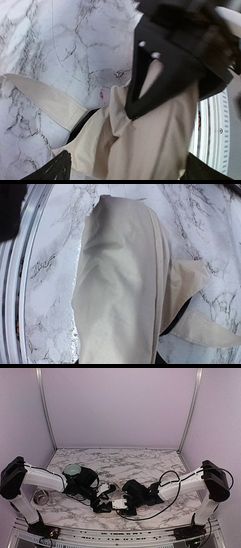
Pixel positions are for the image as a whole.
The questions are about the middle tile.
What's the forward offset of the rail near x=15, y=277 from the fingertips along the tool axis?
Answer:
0.052 m forward.
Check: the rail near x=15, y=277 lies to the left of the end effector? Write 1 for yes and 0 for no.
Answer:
1
